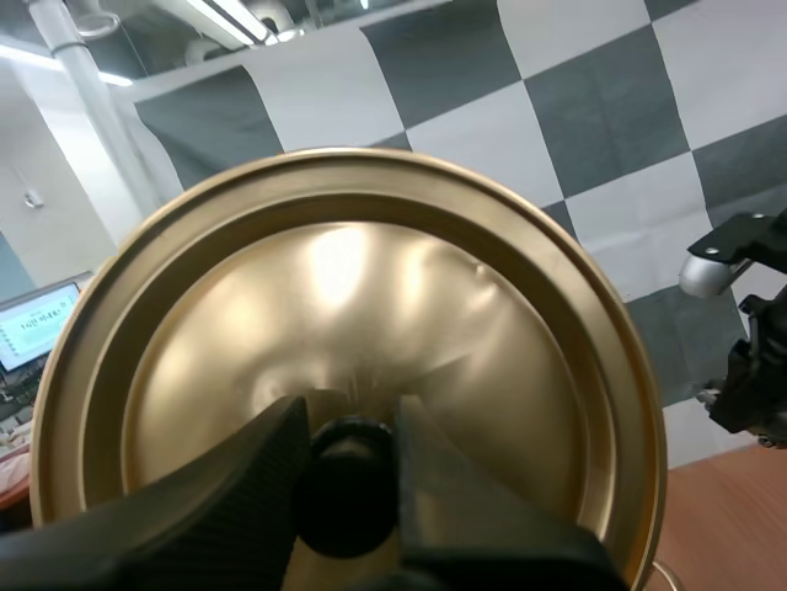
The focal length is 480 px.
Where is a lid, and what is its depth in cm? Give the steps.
Pixel: (351, 280)
Endpoints: (69, 321), (652, 383)
Apparent size = √((652 - 69)² + (383 - 321)²) = 586 px
Physical size ≈ 17.2 cm
Distance from the camera = focal length · physical size / apparent size = 480 · 17.2 / 586 = 14.1 cm
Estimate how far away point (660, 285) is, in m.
0.61
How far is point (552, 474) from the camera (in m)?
0.14
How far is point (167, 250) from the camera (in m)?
0.14
